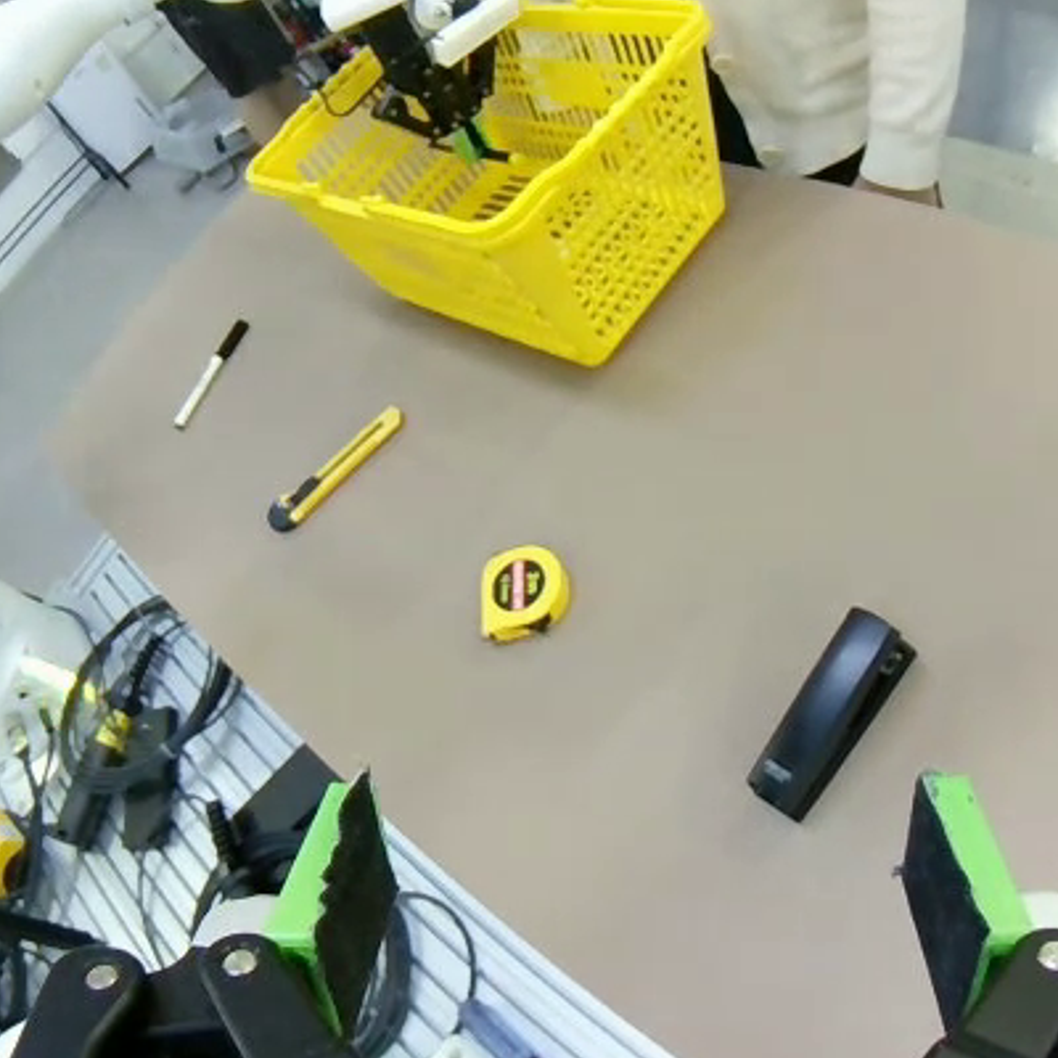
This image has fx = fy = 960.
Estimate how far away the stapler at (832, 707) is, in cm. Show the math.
Physical size ≈ 11.3 cm
Endpoints: (770, 802), (889, 624)
Size in the image = √((889 − 770)² + (802 − 624)²) = 214 px
Depth = focal length × physical size ÷ size in the image = 960 × 11.3 ÷ 214 = 50.7 cm
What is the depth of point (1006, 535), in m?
0.55
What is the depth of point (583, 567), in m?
0.65
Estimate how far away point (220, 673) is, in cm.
88.9
